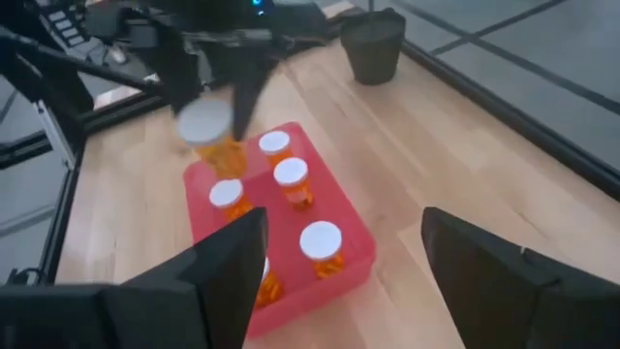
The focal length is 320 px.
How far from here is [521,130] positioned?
17.96 inches

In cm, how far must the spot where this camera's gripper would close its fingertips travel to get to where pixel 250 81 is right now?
17.0

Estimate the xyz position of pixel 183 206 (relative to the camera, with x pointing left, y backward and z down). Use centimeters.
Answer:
(20.1, -50.4, 5.5)

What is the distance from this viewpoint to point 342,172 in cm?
48.5

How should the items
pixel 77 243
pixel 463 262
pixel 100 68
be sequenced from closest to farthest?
pixel 463 262
pixel 77 243
pixel 100 68

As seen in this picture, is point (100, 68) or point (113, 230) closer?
point (113, 230)

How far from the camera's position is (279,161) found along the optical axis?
0.46 m

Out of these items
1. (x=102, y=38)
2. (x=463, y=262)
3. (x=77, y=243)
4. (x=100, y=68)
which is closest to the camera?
(x=463, y=262)

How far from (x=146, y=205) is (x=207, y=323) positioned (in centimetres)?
52.3

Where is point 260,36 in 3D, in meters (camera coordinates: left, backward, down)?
(0.035, -0.224, -0.098)

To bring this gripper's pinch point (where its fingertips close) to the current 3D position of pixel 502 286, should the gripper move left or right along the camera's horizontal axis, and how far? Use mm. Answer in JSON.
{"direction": "right", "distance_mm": 30}

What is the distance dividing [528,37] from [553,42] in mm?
150

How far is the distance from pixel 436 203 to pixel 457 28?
243.3 cm

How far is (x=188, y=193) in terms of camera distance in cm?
43.7

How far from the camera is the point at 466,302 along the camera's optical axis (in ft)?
0.26

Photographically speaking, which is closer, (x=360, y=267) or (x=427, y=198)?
(x=360, y=267)

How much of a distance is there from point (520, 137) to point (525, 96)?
5.183ft

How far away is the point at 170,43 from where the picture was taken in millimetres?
243

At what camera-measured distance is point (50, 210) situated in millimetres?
563

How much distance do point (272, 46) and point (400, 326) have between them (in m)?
0.30

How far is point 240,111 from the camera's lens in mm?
251

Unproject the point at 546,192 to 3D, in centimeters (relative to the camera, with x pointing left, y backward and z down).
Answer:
(-30.2, -39.3, 2.5)

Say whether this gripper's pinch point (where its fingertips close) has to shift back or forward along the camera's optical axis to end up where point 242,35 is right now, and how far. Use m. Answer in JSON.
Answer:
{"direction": "forward", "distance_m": 0.118}

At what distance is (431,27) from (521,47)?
0.69 metres

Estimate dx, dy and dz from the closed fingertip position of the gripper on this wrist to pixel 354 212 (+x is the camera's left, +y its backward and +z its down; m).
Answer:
(-0.043, -0.255, 0.028)

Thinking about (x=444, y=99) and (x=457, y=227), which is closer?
(x=457, y=227)

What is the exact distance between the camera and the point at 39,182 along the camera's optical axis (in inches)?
24.73
